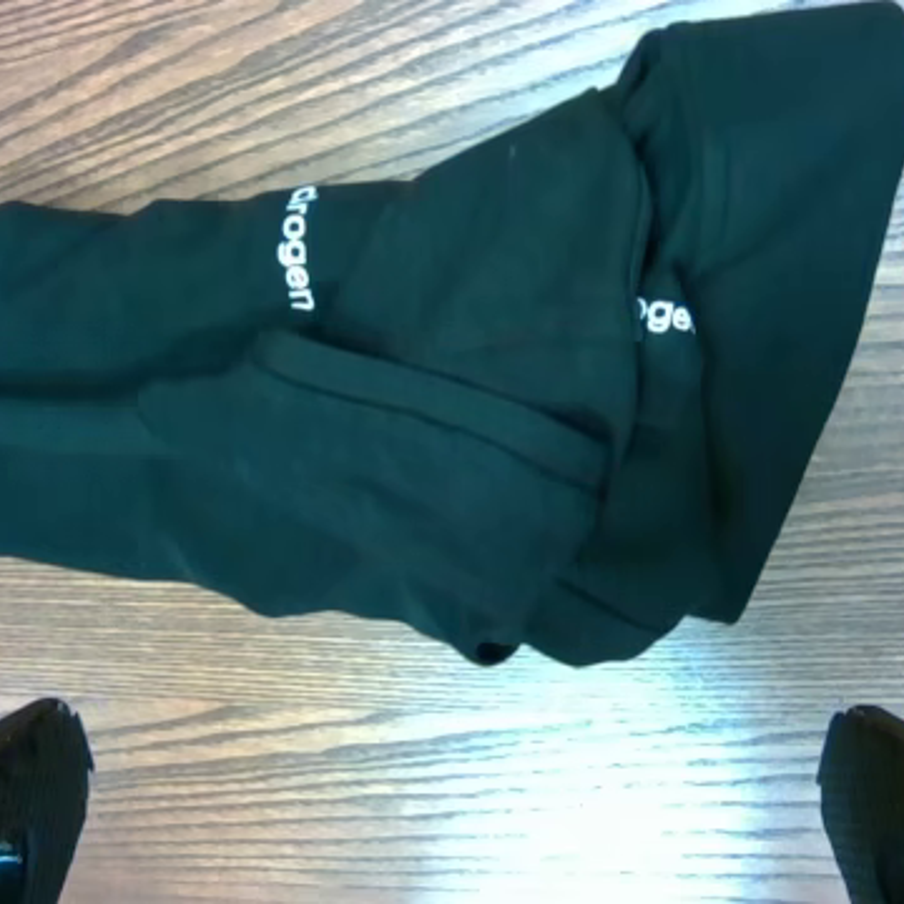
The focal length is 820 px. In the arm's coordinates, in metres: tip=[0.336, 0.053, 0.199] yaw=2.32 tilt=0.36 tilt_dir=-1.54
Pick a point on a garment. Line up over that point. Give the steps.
Garment: at (435, 400)
Where the gripper would land: (607, 454)
Gap right in the picture ≈ -0.056 m
Gap up in the picture ≈ 0.016 m
Picture right, in the arm's axes = (cos(yaw), sin(yaw)) = (cos(2.32), sin(2.32)) = (-0.681, 0.732)
Picture up, in the arm's axes = (-sin(yaw), cos(yaw)) = (-0.732, -0.681)
Move = gap right × picture right + gap up × picture up = -0.056 × (-0.681, 0.732) + 0.016 × (-0.732, -0.681) = (0.026, -0.052) m
New position = tip + move = (0.336, 0.053) + (0.026, -0.052) = (0.362, 0.001) m
Length of the move = √(0.026² + (-0.052)²) = 0.058 m
Lined up already (within 0.02 m)? 0.058 ≥ 0.02, so no
